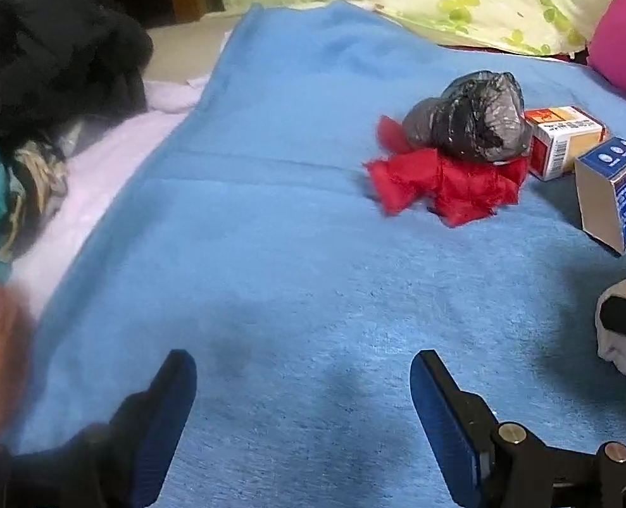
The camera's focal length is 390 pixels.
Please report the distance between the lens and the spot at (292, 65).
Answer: 52.5 cm.
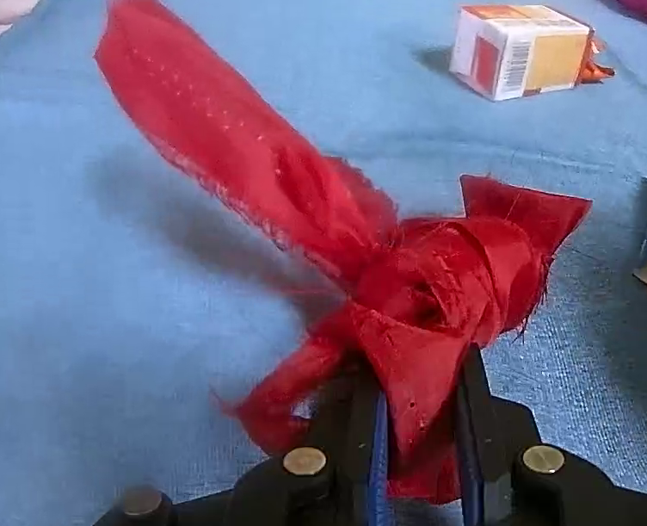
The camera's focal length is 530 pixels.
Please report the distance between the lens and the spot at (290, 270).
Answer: 19.2 cm.
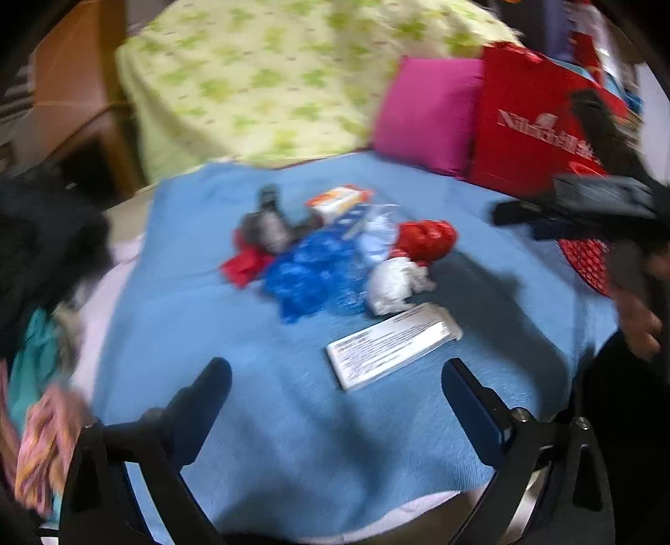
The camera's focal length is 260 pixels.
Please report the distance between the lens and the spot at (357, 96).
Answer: 79.9 cm.
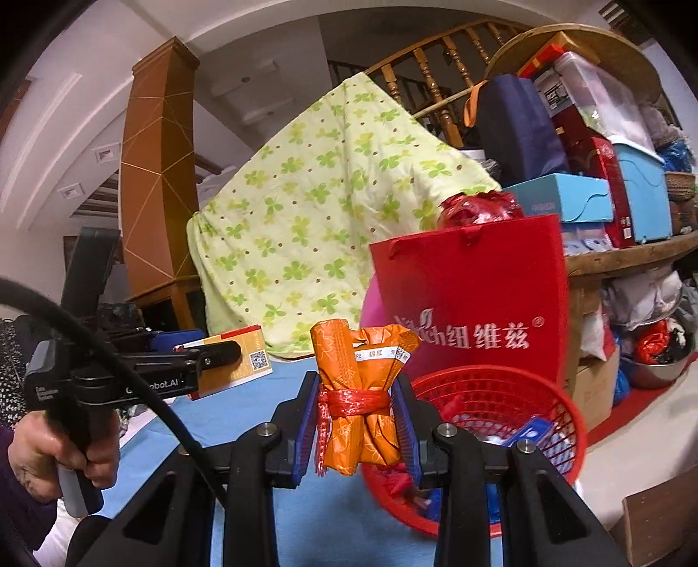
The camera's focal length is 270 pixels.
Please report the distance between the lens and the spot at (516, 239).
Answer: 27.7 cm.
